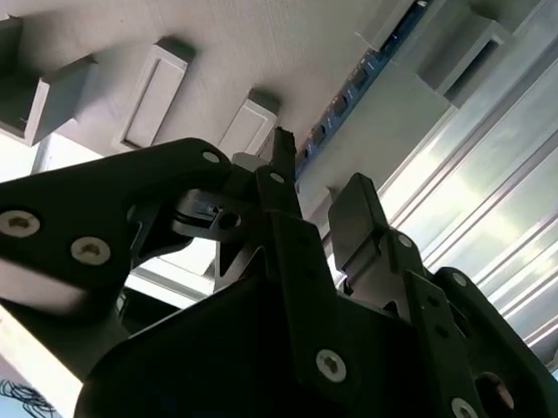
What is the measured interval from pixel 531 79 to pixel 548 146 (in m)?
0.042

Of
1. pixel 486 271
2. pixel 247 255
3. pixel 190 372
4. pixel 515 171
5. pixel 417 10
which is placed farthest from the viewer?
pixel 486 271

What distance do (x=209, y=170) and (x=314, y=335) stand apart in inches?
2.16

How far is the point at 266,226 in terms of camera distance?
0.097 m

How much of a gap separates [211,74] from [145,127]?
0.139 ft

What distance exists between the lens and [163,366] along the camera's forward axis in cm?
6.1

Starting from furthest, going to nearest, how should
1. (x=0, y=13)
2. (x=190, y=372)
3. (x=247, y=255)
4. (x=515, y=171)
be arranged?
(x=515, y=171)
(x=0, y=13)
(x=247, y=255)
(x=190, y=372)

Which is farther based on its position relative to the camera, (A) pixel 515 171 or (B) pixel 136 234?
(A) pixel 515 171

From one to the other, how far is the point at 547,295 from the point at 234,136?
0.243m

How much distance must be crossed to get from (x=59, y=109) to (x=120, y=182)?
11.8 centimetres

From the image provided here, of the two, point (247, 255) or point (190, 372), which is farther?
point (247, 255)

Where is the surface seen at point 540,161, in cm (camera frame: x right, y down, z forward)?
(14.7, -2.6, 21.7)

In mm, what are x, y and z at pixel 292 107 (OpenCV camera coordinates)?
(7, -51, 198)

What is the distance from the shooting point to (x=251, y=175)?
0.120 metres

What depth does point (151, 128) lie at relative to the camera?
0.198m

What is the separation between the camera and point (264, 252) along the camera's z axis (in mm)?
93

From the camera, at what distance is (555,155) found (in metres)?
0.215

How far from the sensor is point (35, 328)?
0.214 feet

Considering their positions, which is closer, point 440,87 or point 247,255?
point 247,255

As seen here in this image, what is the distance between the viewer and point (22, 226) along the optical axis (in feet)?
0.226

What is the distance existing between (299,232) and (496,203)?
0.187 m

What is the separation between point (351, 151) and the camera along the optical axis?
0.693 ft

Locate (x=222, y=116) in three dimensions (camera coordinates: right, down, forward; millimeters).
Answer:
(-29, -47, 202)
